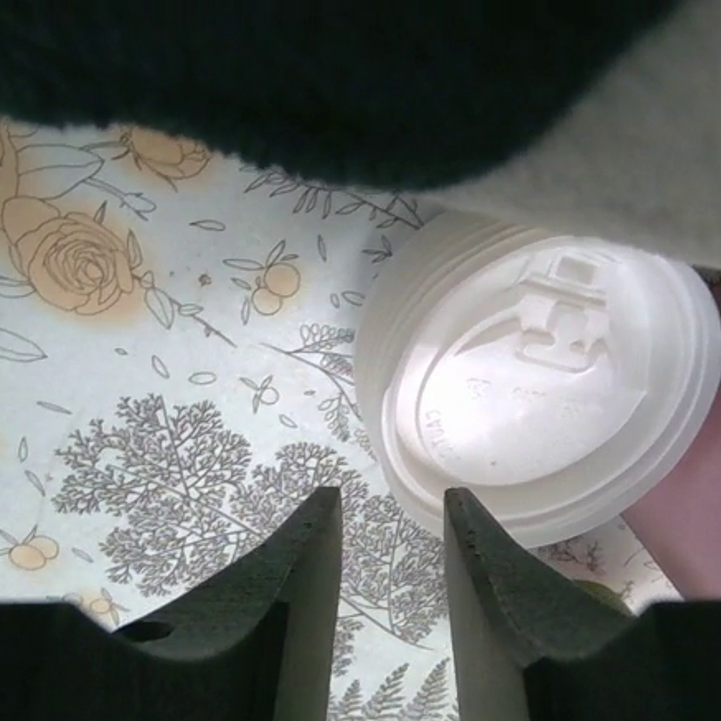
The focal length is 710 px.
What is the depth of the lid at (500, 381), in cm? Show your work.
Real span ≈ 9.3 cm
Endpoints: (357, 356), (703, 418)
Apparent span = √((703 − 357)² + (418 − 356)²) = 352 px
Depth = focal length × real span / apparent span = 710 × 9.3 / 352 = 18.8 cm
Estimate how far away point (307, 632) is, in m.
0.093
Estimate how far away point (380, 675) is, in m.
0.289
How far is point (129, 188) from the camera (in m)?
0.176
